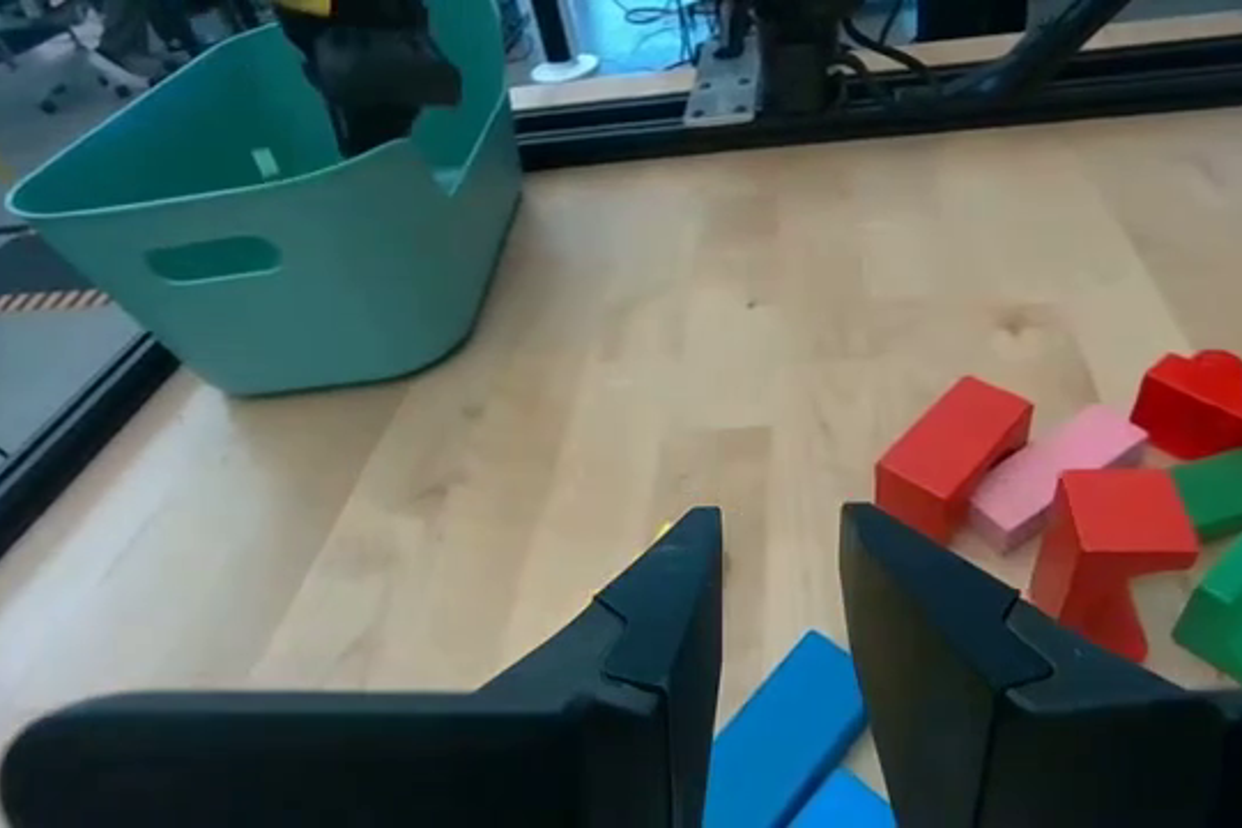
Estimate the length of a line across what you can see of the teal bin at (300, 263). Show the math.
True size ≈ 24.4 cm
Edges: (54, 247), (517, 171)
Size in the image = √((517 − 54)² + (247 − 171)²) = 469 px
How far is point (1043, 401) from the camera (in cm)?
31.8
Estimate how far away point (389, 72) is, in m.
0.318
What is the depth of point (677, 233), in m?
0.463
